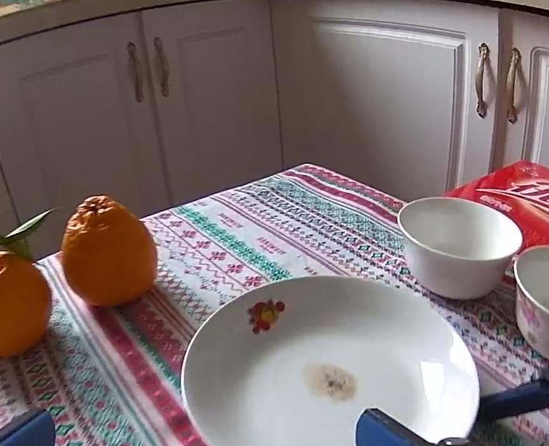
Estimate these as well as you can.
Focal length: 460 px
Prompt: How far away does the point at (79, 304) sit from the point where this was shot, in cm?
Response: 37.6 cm

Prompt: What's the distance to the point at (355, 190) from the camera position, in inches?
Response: 21.8 in

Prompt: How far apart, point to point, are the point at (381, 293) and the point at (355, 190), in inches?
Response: 9.5 in

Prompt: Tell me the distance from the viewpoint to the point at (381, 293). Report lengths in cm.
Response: 33.1 cm

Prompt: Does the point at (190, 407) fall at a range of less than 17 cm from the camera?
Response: no

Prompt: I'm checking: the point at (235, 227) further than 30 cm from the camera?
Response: yes

